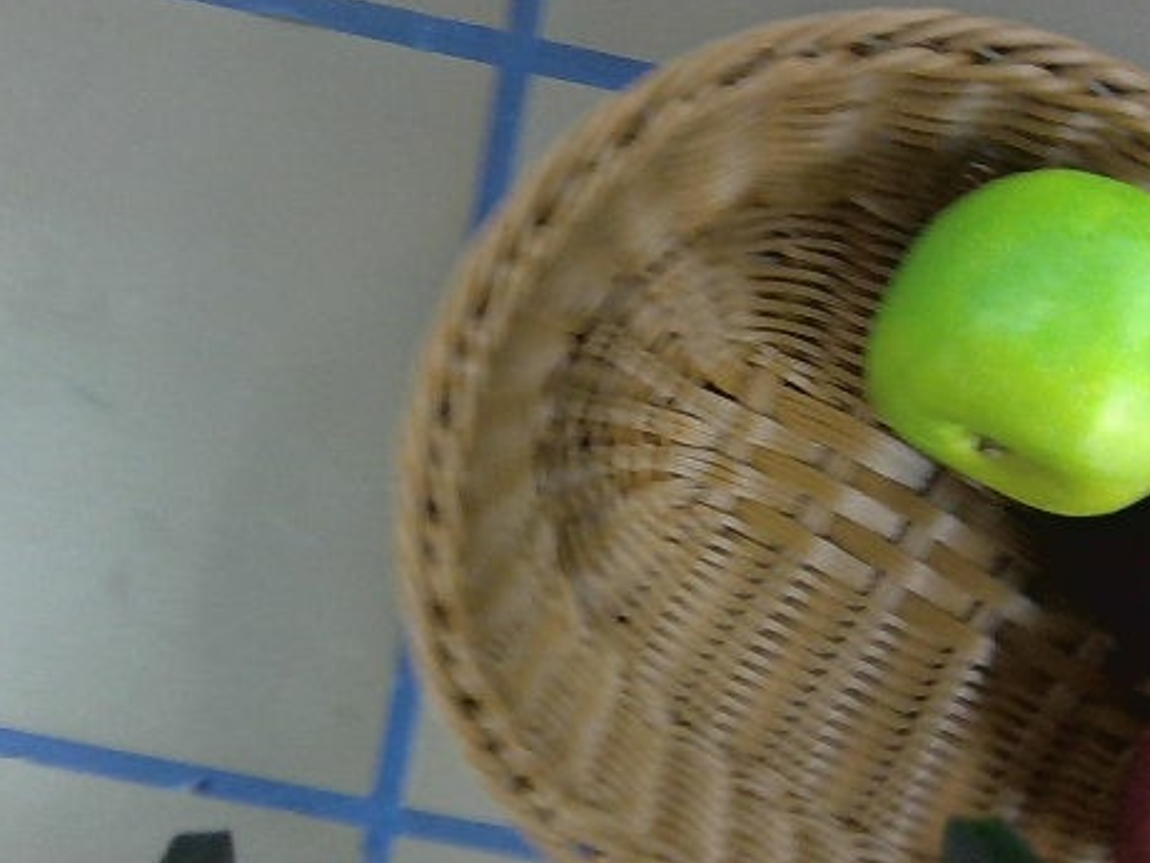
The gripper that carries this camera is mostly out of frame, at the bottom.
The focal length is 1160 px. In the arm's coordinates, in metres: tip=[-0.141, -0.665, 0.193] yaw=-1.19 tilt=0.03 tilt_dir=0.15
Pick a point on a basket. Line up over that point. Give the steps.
Basket: at (445, 557)
Where the gripper would land: (537, 583)
Offset right in the picture ≈ -0.023 m
Offset up in the picture ≈ 0.018 m
Picture right, in the arm's axes = (cos(yaw), sin(yaw)) = (cos(-1.19), sin(-1.19)) = (0.372, -0.928)
Picture up, in the arm's axes = (-sin(yaw), cos(yaw)) = (0.928, 0.372)
Move = offset right × picture right + offset up × picture up = -0.023 × (0.372, -0.928) + 0.018 × (0.928, 0.372) = (0.008, 0.028) m
Target = tip + move = (-0.141, -0.665) + (0.008, 0.028) = (-0.133, -0.637) m
Distance to move = √(0.008² + 0.028²) = 0.029 m
Already lined up (within 0.02 m)? 0.029 ≥ 0.02, so no
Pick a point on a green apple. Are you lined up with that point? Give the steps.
Green apple: at (1051, 342)
Where the gripper would land: (537, 583)
Offset right in the picture ≈ 0.121 m
Offset up in the picture ≈ 0.066 m
Picture right, in the arm's axes = (cos(yaw), sin(yaw)) = (cos(-1.19), sin(-1.19)) = (0.372, -0.928)
Picture up, in the arm's axes = (-sin(yaw), cos(yaw)) = (0.928, 0.372)
Move = offset right × picture right + offset up × picture up = 0.121 × (0.372, -0.928) + 0.066 × (0.928, 0.372) = (0.106, -0.088) m
Target = tip + move = (-0.141, -0.665) + (0.106, -0.088) = (-0.035, -0.753) m
Distance to move = √(0.106² + (-0.088)²) = 0.138 m
Lined up (within 0.02 m)? 0.138 ≥ 0.02, so no
